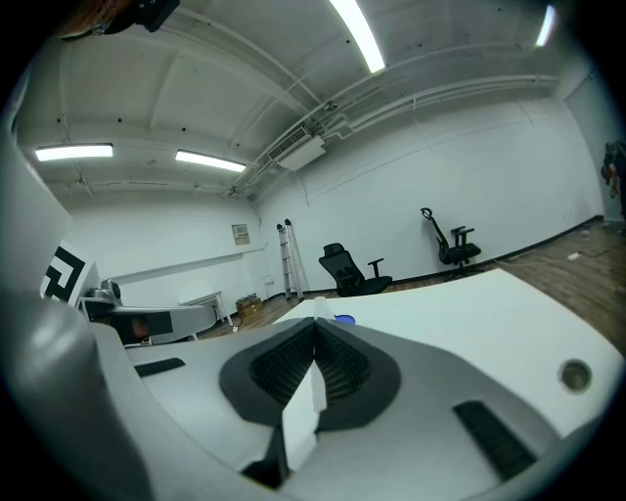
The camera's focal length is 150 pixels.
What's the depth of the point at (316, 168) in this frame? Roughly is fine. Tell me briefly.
Maybe 298 cm.

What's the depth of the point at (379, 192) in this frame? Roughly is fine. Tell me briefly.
Maybe 238 cm.

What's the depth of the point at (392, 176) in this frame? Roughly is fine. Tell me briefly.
Maybe 221 cm.

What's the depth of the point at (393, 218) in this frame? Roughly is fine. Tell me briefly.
Maybe 232 cm.

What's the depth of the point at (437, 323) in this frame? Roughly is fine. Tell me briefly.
Maybe 27 cm.

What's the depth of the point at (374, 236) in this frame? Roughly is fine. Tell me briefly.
Maybe 255 cm.

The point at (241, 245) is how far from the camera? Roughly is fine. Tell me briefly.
Looks like 359 cm.

